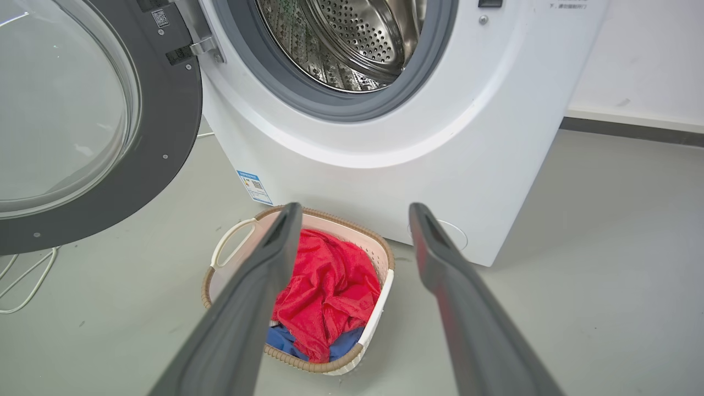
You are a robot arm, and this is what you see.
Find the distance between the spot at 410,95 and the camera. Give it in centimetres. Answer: 37.0
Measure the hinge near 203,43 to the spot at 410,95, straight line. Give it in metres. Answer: 0.337
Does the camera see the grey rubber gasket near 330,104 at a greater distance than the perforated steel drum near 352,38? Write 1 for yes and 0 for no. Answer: 0
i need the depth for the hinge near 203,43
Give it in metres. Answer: 0.425
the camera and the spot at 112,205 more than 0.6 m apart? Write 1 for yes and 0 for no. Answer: 0
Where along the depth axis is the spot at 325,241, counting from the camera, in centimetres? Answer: 53.6
